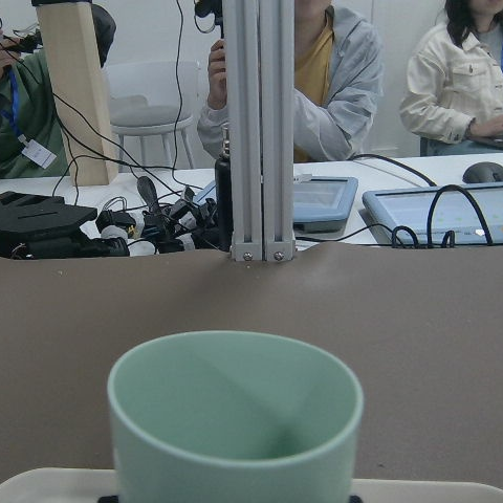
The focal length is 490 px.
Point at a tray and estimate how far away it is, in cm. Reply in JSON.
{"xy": [43, 484], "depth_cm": 29.2}
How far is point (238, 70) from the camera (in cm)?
46.8
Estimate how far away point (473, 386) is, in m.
0.347
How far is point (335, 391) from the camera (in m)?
0.167
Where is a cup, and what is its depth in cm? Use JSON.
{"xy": [225, 416], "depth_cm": 18.7}
